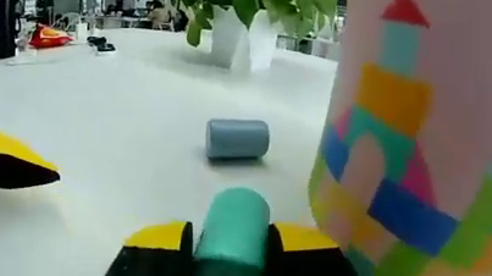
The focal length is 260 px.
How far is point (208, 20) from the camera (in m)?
0.534
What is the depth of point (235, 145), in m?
0.185
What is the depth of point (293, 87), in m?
0.434
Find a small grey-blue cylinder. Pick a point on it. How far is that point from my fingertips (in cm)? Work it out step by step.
Where the fingertips would meet: at (242, 213), depth ≈ 12.8 cm
Small grey-blue cylinder: at (231, 139), depth ≈ 18.4 cm
Ahead = object depth − fingertip depth = 18.4 − 12.8 = 5.6 cm
Right of the fingertips ≈ -0.4 cm
Down from the fingertips ≈ -3.3 cm
Distance = √(ahead² + right² + down²) = √(5.6² + (-0.4)² + (-3.3)²) = 6.5 cm
